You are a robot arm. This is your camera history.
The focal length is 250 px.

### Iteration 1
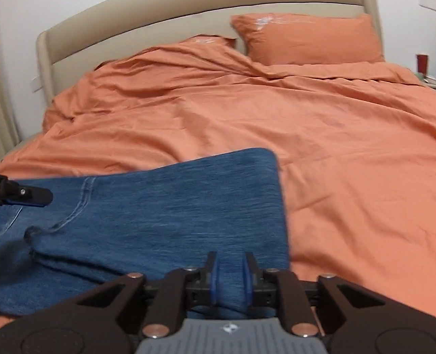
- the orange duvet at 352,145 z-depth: 32 centimetres
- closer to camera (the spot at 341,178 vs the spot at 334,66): the spot at 341,178

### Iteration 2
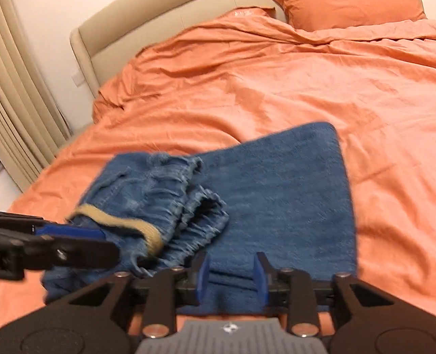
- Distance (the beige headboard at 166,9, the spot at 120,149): 97 centimetres
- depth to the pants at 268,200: 25 centimetres
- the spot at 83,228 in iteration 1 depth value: 27 centimetres
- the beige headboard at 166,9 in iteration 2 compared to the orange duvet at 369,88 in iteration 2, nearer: the orange duvet
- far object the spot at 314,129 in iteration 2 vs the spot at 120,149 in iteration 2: the spot at 120,149 in iteration 2
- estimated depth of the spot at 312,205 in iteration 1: 24 centimetres
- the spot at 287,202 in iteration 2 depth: 23 centimetres
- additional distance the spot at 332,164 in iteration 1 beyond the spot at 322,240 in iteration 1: 9 centimetres
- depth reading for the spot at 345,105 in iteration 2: 33 centimetres
